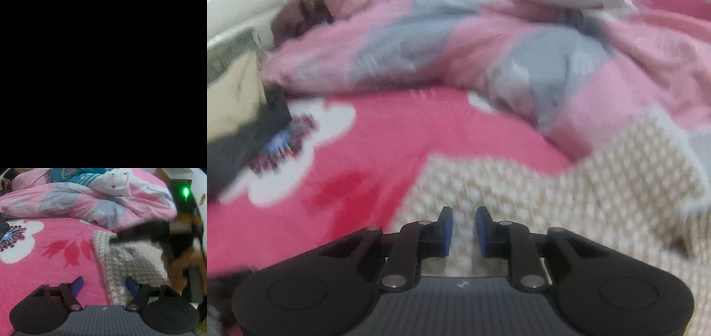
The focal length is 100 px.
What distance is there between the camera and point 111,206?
40.0 cm

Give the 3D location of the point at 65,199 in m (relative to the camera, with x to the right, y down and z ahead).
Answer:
(-0.157, -0.226, 0.313)

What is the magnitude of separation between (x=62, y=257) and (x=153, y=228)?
0.164m

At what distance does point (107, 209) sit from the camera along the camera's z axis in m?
0.386

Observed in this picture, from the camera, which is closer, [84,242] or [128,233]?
[128,233]

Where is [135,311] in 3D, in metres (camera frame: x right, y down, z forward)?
(0.022, 0.038, 0.056)

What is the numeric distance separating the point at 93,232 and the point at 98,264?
156 millimetres

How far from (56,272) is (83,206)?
34.1cm

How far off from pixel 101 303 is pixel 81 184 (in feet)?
1.840

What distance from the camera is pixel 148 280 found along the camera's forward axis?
152 mm

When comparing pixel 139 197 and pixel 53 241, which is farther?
pixel 139 197

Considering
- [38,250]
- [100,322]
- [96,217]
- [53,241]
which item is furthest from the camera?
[96,217]

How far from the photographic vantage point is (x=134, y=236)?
0.364ft

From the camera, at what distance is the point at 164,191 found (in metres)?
0.424

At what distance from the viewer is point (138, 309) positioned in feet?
0.187

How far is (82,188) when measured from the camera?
40.0 centimetres

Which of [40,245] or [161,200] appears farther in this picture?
[161,200]

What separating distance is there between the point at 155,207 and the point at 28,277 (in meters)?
0.578

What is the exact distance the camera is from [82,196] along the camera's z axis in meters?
0.369

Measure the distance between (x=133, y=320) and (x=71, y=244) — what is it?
8.29 inches

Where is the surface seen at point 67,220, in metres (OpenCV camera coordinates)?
(-0.145, -0.142, 0.341)

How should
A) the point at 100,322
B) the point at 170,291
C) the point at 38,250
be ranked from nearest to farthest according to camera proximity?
the point at 100,322
the point at 170,291
the point at 38,250

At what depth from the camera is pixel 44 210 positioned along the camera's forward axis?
0.886 ft
